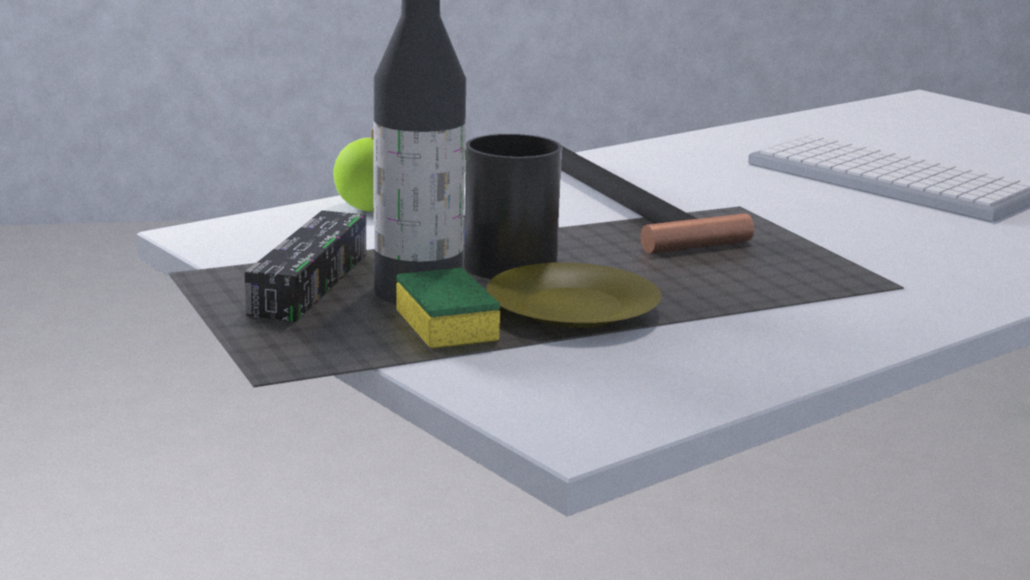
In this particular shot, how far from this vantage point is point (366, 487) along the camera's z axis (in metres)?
2.71

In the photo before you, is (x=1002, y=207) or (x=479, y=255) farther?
(x=1002, y=207)

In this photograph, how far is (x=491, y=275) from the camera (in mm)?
1334

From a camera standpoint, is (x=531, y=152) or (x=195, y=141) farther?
(x=195, y=141)

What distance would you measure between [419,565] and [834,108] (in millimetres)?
1007

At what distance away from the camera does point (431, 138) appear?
1.22m

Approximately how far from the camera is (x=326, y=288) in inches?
50.68

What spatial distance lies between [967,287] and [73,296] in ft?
8.73

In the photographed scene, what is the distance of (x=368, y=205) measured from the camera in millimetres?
1496

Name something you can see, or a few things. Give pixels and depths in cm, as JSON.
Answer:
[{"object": "keyboard", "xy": [897, 176], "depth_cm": 164.3}, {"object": "mug", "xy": [511, 202], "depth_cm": 130.7}]

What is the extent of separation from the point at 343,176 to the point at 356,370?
39.6cm

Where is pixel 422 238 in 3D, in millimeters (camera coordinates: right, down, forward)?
(-76, -43, 1246)

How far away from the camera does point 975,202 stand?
1566 mm

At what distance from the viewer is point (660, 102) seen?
14.192ft

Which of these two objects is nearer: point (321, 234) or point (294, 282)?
point (294, 282)

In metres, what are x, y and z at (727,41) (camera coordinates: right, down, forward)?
(0.605, -0.708, 4.303)

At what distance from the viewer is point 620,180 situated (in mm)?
1559

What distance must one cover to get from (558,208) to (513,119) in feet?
9.66
